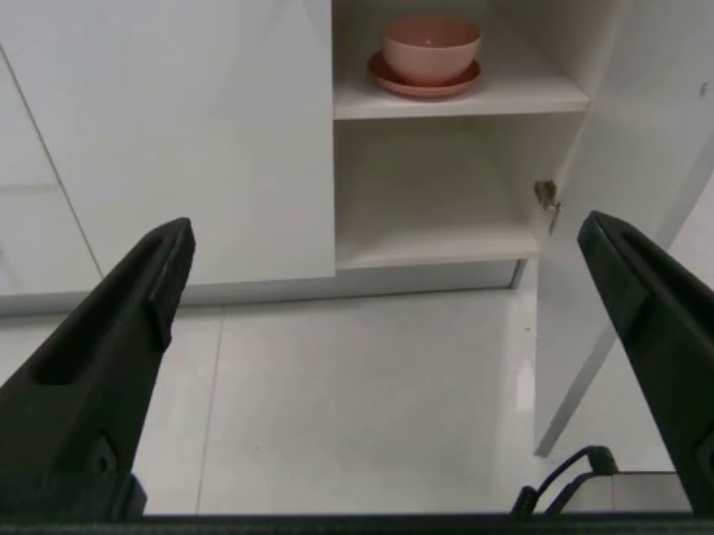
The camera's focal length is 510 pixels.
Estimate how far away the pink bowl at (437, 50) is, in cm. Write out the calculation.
Real span ≈ 12.7 cm
Endpoints: (383, 50), (476, 50)
Apparent span = 476 − 383 = 93 px
Distance from the camera = focal length × real span ÷ apparent span = 510 × 12.7 ÷ 93 = 69.6 cm
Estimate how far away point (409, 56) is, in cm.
69.2
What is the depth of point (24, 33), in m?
0.582
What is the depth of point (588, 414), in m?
0.815
